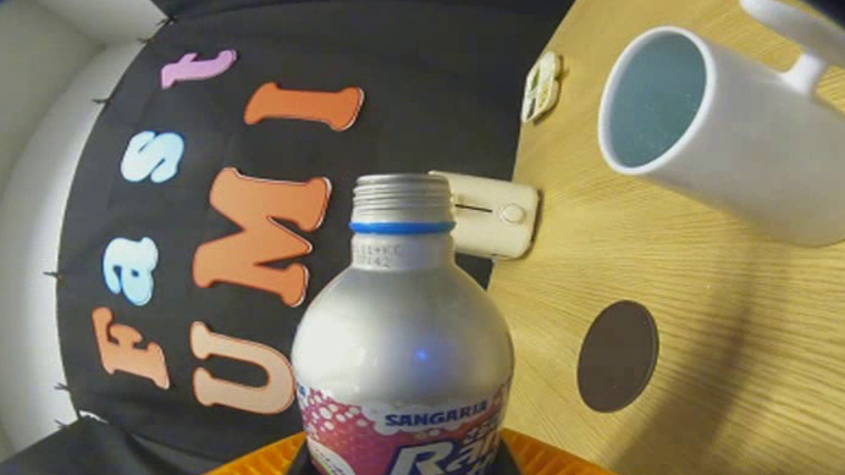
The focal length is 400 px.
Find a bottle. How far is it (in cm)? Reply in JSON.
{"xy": [404, 353], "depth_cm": 9.3}
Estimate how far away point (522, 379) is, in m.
0.463
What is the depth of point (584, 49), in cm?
33.8
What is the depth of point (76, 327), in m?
1.024
